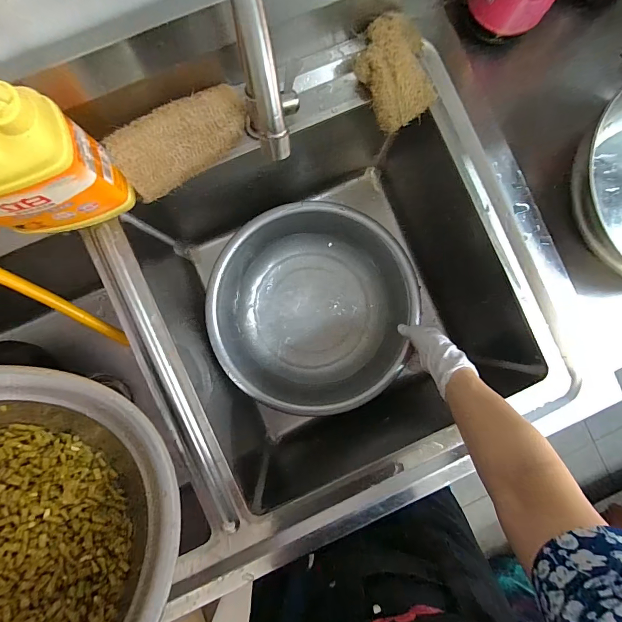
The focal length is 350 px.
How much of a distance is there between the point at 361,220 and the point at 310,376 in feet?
1.047

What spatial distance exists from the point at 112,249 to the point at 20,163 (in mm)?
174

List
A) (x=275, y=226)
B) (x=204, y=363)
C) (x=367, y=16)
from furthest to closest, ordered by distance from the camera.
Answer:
1. (x=275, y=226)
2. (x=204, y=363)
3. (x=367, y=16)

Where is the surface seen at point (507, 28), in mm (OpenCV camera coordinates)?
(278, -399, 489)

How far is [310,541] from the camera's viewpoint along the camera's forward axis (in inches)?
18.46

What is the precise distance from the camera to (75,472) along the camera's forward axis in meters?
0.394

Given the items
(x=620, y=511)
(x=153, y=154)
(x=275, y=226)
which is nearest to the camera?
(x=153, y=154)

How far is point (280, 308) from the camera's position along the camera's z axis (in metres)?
0.713

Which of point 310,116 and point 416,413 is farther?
point 416,413

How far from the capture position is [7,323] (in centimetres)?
72.5

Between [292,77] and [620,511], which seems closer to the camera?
[292,77]

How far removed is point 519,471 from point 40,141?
19.82 inches

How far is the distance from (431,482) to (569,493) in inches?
7.52

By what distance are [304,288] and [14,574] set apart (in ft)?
1.800

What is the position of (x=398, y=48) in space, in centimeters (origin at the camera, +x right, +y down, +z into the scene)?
(11.0, -33.0, 43.7)

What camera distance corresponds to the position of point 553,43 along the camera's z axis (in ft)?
1.967

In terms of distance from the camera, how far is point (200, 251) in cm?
72.6

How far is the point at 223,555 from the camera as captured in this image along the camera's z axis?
0.453 meters

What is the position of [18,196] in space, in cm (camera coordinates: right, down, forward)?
(-27.1, -10.6, 32.7)

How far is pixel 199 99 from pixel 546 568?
1.785 feet

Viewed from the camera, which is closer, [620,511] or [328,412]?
[328,412]

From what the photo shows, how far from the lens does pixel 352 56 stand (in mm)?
464

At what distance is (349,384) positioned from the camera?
70.5cm
